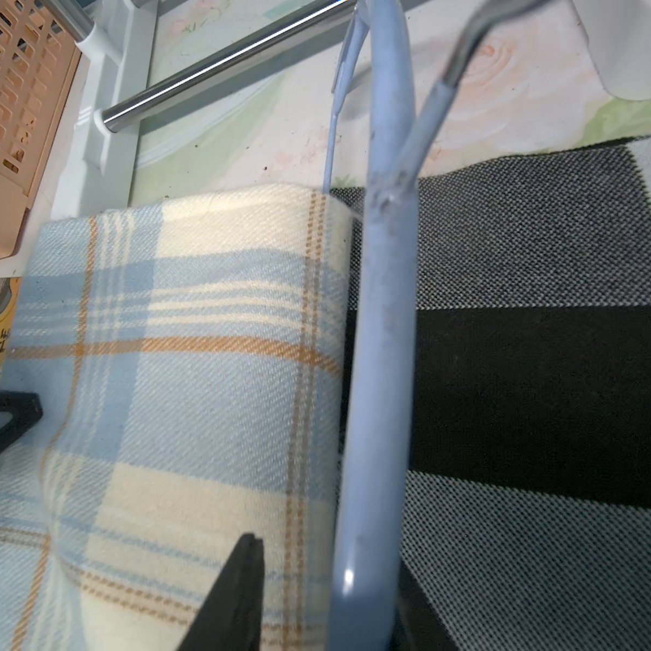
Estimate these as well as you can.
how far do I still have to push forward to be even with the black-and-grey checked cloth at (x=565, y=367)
Around 7.5 centimetres to go.
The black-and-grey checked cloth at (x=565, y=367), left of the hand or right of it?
It's right for the black-and-grey checked cloth at (x=565, y=367).
